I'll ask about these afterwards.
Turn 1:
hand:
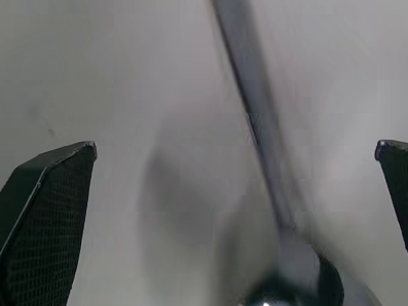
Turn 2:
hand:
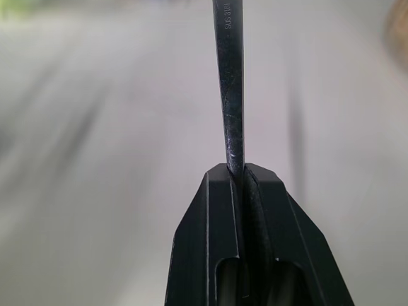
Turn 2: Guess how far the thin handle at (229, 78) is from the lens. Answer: 0.084 m or so.
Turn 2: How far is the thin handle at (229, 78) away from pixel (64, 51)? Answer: Straight line: 0.297 m.
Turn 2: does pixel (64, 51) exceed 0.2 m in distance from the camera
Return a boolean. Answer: true
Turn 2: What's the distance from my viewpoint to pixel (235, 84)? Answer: It's roughly 0.084 m from the lens.
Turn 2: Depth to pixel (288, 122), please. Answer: It's 0.241 m away.
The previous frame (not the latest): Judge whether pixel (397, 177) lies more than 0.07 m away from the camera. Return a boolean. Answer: true
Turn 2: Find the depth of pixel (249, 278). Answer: That's 0.068 m.
